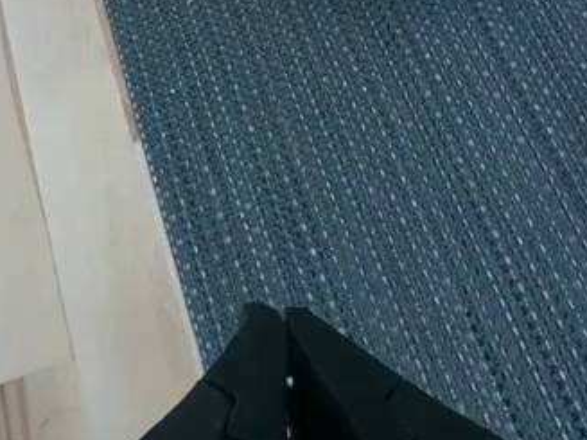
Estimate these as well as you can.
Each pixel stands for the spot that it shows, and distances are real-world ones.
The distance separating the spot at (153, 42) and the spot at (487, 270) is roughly 16.7 cm.
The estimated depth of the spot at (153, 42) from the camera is 25.4 cm.
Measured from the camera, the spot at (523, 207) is 22.7 cm away.
